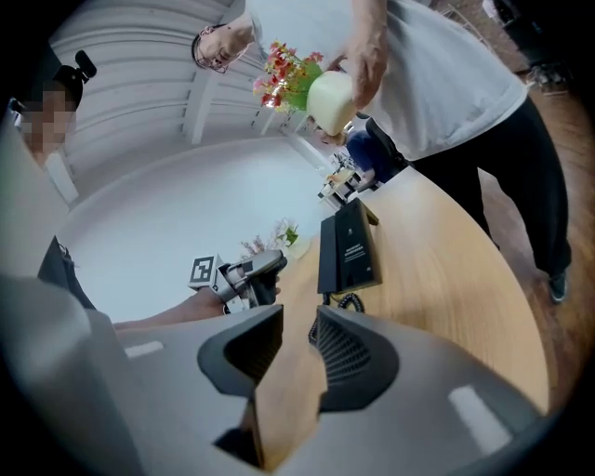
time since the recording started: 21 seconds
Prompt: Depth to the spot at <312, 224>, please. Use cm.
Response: Somewhere near 257 cm.

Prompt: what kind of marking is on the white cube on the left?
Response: it has a black and white square marker pattern, a bit like a qr code.

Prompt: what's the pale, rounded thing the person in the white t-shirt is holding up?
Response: a flower pot

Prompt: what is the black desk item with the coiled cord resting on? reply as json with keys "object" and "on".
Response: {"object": "black desk item with coiled cord", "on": "wooden table"}

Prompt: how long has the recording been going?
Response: it's been going for 21 seconds.

